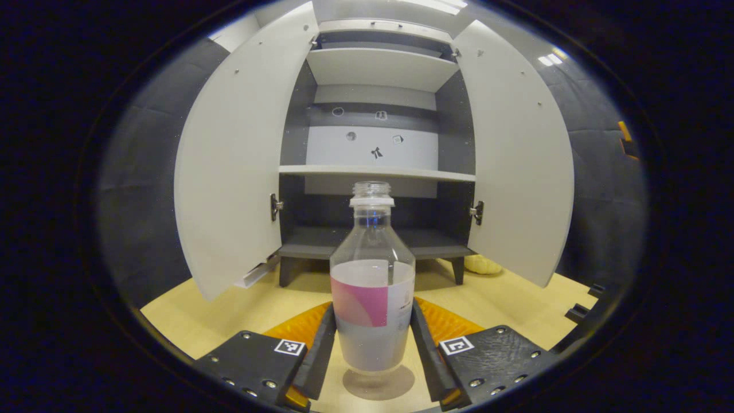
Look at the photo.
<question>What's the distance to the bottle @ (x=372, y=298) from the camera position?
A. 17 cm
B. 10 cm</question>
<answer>B</answer>
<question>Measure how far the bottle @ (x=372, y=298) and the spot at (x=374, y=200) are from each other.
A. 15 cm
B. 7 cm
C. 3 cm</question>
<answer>B</answer>
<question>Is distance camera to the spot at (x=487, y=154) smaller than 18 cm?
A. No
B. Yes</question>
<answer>A</answer>
